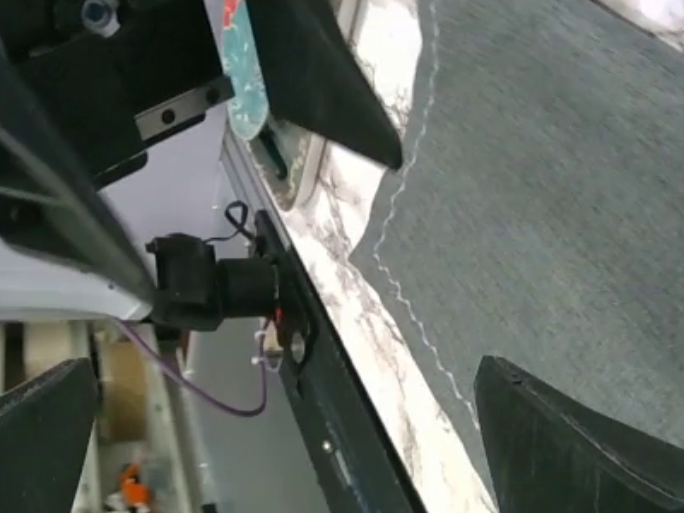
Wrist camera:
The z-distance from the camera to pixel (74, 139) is 23 cm.
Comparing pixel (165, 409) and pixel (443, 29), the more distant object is pixel (165, 409).
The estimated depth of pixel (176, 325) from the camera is 64 cm.
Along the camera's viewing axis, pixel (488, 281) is 38 cm out.
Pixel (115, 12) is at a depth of 23 cm.
